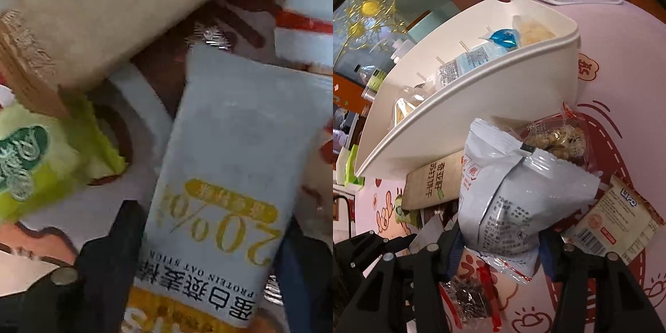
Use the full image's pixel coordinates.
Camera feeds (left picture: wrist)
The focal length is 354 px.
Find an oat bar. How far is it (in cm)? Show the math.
Location: (225, 227)
Opposite edges: (151, 205), (280, 242)
Span in the image = sqrt((280 - 151)^2 + (242 - 205)^2) = 134 px
Physical span ≈ 4.0 cm
Depth = focal length * physical span / span in the image = 354 * 4.0 / 134 = 10.6 cm
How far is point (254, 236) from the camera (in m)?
0.098
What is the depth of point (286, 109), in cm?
10.2
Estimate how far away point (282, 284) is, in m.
0.092
